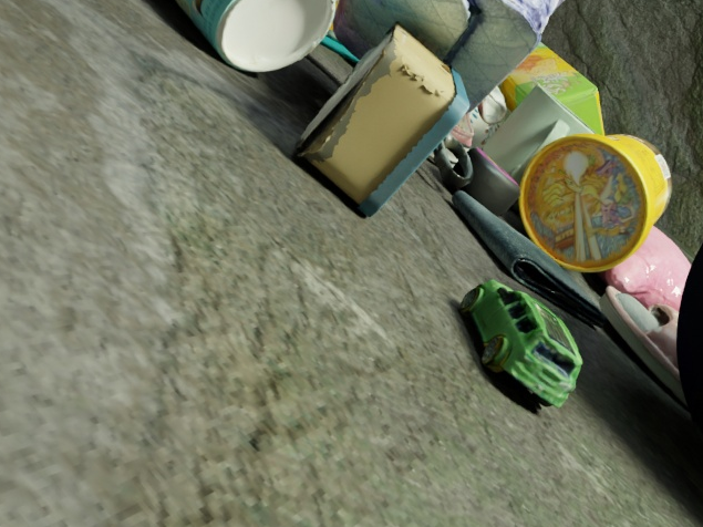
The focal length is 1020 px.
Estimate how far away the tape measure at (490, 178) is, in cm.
82.3
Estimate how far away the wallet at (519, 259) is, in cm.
76.5
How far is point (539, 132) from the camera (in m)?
0.933
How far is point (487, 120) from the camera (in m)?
1.083
